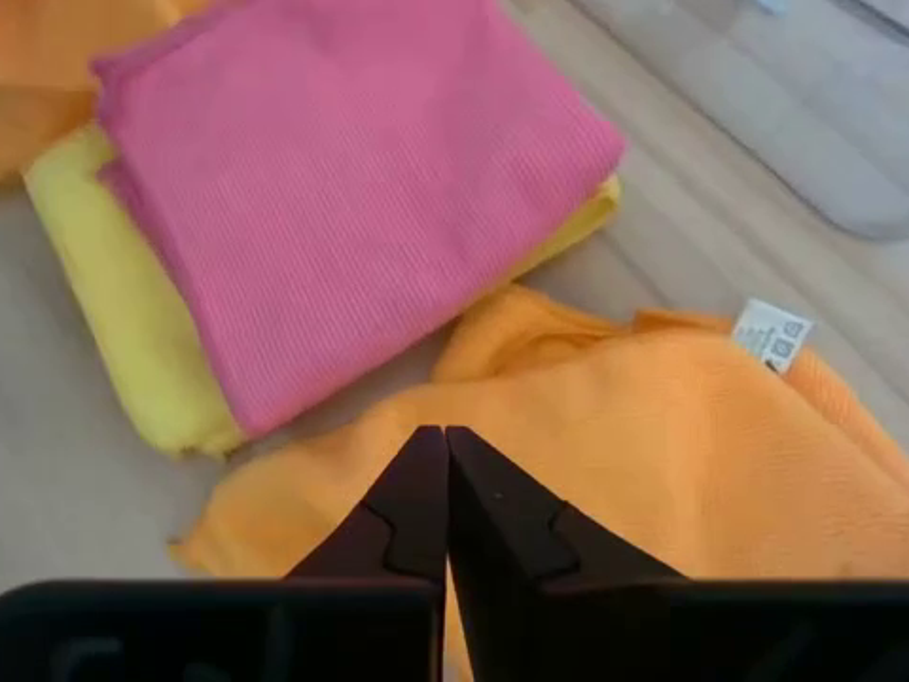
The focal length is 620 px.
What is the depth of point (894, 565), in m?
0.164
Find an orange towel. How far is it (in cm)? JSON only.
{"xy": [731, 463], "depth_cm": 18.7}
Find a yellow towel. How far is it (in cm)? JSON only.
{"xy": [129, 302], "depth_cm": 23.8}
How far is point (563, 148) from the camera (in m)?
0.203
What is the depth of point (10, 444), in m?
0.253
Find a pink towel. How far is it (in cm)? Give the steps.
Location: (362, 143)
Edges: (160, 258), (543, 58)
Size in pixels = sqrt((543 - 160)^2 + (258 - 58)^2) = 432 px
Actual size: about 15.7 cm
Distance from the camera = focal length * actual size / size in pixels = 620 * 15.7 / 432 = 22.5 cm
